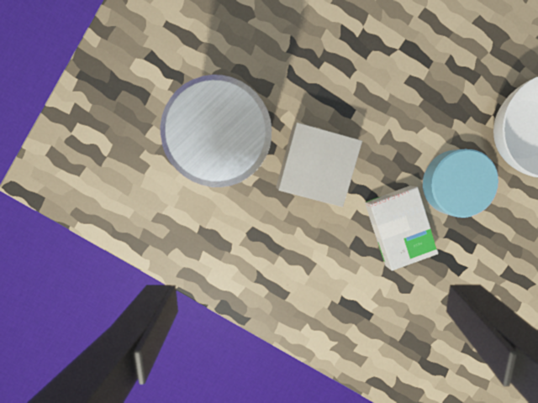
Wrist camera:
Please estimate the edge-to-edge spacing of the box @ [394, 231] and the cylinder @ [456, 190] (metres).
0.011
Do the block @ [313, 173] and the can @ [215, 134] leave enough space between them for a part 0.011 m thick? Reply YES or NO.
YES
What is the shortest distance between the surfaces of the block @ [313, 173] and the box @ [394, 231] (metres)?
0.029
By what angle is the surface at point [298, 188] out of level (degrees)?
0
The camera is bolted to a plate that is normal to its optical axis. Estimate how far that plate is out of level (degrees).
7
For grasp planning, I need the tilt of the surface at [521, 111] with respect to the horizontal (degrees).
0
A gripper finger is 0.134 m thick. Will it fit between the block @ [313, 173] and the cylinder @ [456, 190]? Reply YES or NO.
NO
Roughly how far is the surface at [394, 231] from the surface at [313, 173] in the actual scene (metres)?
0.097
